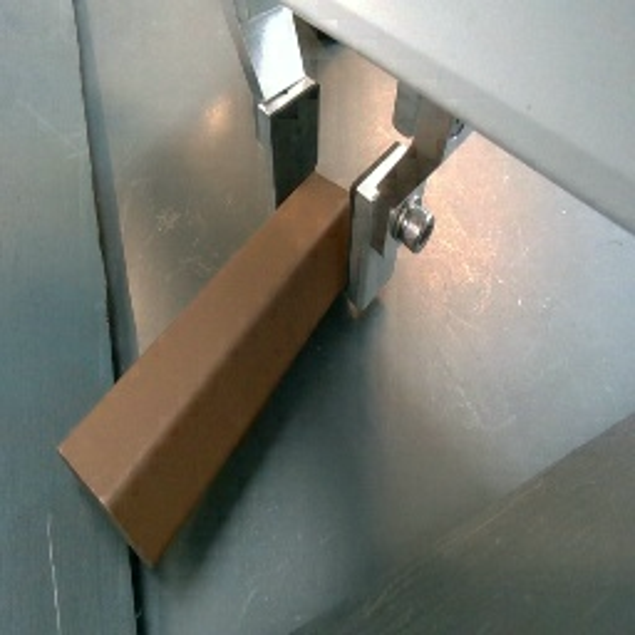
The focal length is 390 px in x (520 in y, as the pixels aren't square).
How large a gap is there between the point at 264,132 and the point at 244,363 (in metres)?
0.066

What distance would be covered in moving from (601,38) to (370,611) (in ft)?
0.307

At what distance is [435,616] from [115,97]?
24.4cm

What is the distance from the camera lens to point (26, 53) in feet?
0.624

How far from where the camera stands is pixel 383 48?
0.246 ft

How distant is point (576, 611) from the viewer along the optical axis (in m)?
0.073

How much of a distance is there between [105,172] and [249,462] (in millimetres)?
141

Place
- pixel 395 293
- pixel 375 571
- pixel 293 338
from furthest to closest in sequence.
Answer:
1. pixel 395 293
2. pixel 293 338
3. pixel 375 571

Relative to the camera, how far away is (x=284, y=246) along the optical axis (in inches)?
5.03

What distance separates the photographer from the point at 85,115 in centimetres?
19.7

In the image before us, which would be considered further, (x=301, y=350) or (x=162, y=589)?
(x=301, y=350)

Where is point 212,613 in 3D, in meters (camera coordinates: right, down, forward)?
(-0.027, 0.061, 0.106)

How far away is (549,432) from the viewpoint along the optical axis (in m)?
0.122

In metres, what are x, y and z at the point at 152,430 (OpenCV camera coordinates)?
(-0.040, 0.021, 0.098)

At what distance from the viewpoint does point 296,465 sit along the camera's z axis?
123 mm

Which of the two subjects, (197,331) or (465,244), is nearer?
(197,331)

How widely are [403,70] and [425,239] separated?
5.3 cm

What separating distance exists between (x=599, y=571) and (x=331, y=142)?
0.531ft

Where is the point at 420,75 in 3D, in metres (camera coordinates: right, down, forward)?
(0.020, -0.034, 0.071)

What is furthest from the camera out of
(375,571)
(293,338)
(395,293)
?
(395,293)

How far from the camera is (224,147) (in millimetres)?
195

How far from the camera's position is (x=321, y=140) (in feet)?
0.636

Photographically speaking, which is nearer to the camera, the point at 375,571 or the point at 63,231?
the point at 375,571
